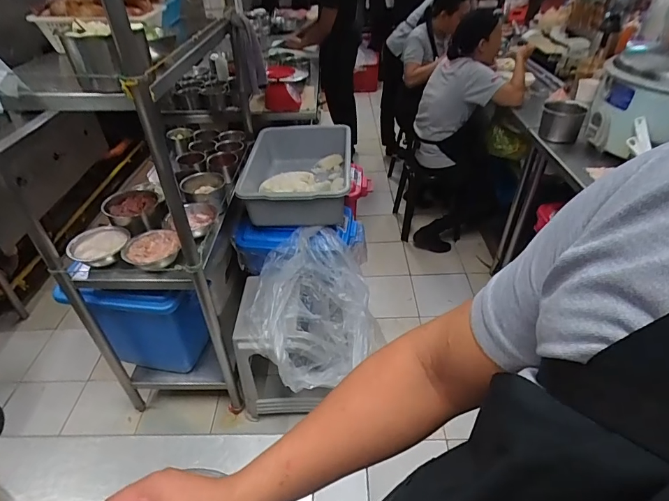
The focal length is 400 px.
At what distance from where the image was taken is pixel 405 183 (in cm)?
242.0

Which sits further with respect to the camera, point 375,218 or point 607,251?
point 375,218

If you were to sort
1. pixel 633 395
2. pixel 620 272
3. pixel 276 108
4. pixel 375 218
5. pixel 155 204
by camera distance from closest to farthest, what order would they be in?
pixel 633 395
pixel 620 272
pixel 155 204
pixel 276 108
pixel 375 218

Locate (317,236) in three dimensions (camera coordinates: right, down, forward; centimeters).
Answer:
(-6.5, -5.2, 153.0)

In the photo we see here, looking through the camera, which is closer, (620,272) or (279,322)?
(620,272)

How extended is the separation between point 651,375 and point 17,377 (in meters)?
2.465

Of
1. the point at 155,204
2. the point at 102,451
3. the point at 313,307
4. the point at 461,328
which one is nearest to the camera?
the point at 461,328

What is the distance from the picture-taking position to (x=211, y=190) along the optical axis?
1419mm

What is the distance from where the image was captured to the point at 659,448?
0.166 meters

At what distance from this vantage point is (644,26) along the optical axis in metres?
1.550

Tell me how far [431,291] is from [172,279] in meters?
1.331

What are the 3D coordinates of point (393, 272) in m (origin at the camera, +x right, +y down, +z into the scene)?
(0.322, 0.120, 2.193)

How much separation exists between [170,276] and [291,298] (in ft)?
1.425

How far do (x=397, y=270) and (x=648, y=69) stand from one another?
1.346m

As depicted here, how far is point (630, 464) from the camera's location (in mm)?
171

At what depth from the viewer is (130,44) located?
2.628 ft

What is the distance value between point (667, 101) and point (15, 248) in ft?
8.712

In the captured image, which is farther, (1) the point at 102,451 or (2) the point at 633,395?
(1) the point at 102,451

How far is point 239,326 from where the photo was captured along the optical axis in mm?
1400

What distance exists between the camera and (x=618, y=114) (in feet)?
3.878

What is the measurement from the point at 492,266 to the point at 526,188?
653mm

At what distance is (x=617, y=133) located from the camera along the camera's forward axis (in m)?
1.189

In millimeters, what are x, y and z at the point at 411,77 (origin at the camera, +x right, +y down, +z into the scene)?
(442, -995, 2303)
